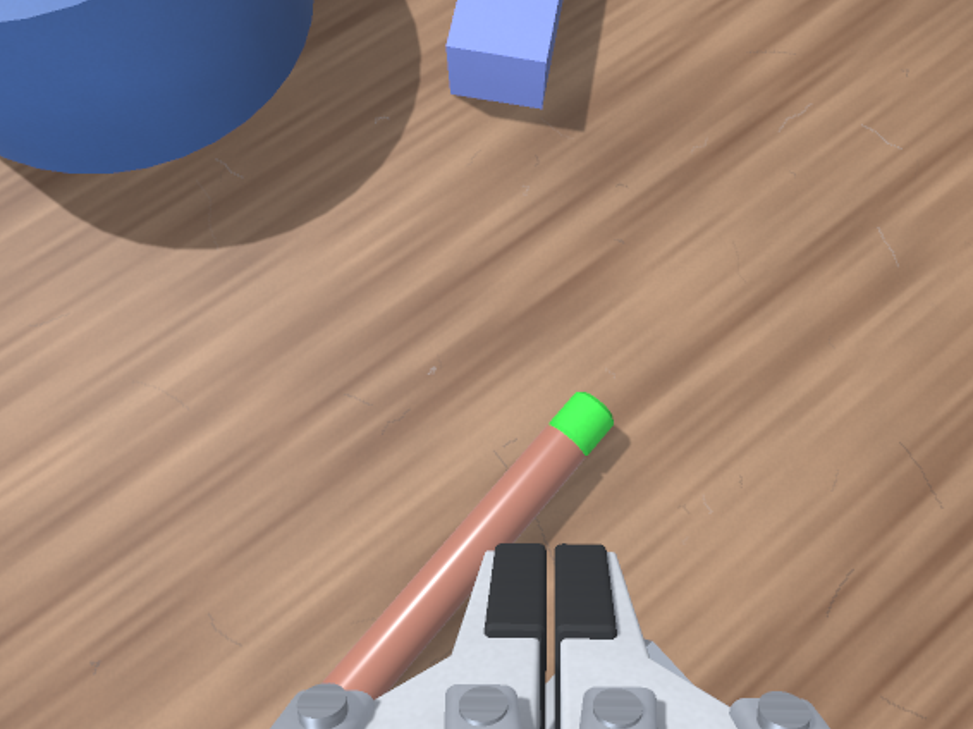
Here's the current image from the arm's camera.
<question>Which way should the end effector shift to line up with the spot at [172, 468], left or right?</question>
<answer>Left, that's it.</answer>
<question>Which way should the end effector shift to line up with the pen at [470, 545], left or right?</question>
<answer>Left, that's it.</answer>
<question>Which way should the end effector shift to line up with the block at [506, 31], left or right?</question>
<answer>Left, that's it.</answer>
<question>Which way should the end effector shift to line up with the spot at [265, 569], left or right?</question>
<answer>Left, that's it.</answer>
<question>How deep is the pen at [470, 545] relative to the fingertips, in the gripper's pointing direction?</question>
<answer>4.0 cm ahead.</answer>
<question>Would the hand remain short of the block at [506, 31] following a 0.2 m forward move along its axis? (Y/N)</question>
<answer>N</answer>
